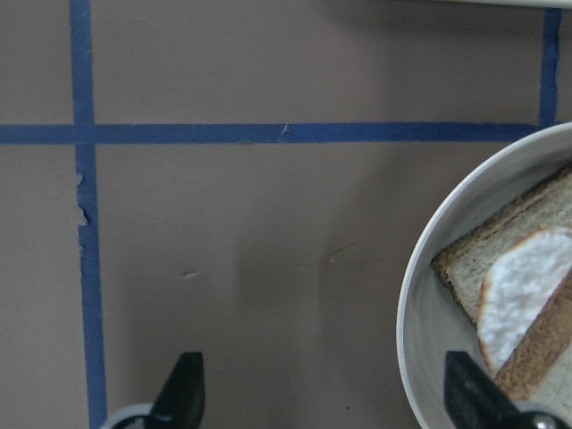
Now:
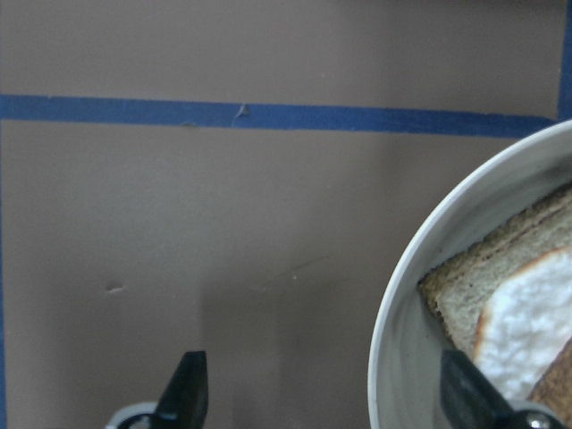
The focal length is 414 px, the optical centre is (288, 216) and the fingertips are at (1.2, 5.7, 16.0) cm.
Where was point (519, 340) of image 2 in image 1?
[514, 301]
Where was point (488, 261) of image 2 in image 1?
[487, 240]
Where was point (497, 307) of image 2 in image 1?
[495, 276]
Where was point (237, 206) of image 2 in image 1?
[284, 205]
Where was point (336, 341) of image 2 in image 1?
[368, 310]
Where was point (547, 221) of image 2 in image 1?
[532, 207]
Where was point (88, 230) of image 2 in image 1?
[166, 228]
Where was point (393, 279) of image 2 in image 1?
[412, 259]
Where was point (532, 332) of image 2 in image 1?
[523, 295]
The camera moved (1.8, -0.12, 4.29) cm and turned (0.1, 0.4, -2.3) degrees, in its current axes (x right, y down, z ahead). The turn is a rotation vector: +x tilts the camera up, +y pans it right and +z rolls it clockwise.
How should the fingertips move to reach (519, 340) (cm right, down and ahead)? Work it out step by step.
Same point in image 1: (514, 301)
Lens distortion: small
With the camera's turn undone = (514, 301) rotated by (-0.1, -0.4, 2.3) degrees = (507, 310)
Parallax in y = 310 - 340 = -30 px
Pixels from centre = 310 - 216 = 94 px
Depth = (focal length * move down - pixels from centre * move ahead) / parallax = (414 * (-0.12) - 94 * 4.29) / (-30) = (-49.68 - 403.26) / (-30) = -452.94 / (-30) = 15.1 cm
Right of the camera = (x - centre x) * depth / focal length = (519 - 288) * 15.1 / 414 = 8.4 cm
Down from the camera = (y - centre y) * depth / focal length = (340 - 216) * 15.1 / 414 = 4.5 cm
From the fingertips = (right, down, depth) - fingertips = (8.4, 4.5, 15.1) - (1.2, 5.7, 16.0) = (7.2, -1.2, -0.9) cm
Between the fingers? no
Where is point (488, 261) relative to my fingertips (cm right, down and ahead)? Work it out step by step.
Same point in image 1: (487, 240)
Lens distortion: small
With the camera's turn undone = (487, 240) rotated by (-0.1, -0.4, 2.3) degrees = (482, 249)
Parallax in y = 249 - 261 = -12 px
Pixels from centre = 249 - 216 = 33 px
Depth = (focal length * move down - pixels from centre * move ahead) / parallax = (414 * (-0.12) - 33 * 4.29) / (-12) = (-49.68 - 141.57) / (-12) = -191.25 / (-12) = 15.9 cm
Right of the camera = (x - centre x) * depth / focal length = (488 - 288) * 15.9 / 414 = 7.7 cm
Down from the camera = (y - centre y) * depth / focal length = (261 - 216) * 15.9 / 414 = 1.7 cm
From the fingertips = (right, down, depth) - fingertips = (7.7, 1.7, 15.9) - (1.2, 5.7, 16.0) = (6.5, -4.0, -0.1) cm
Between the fingers? no
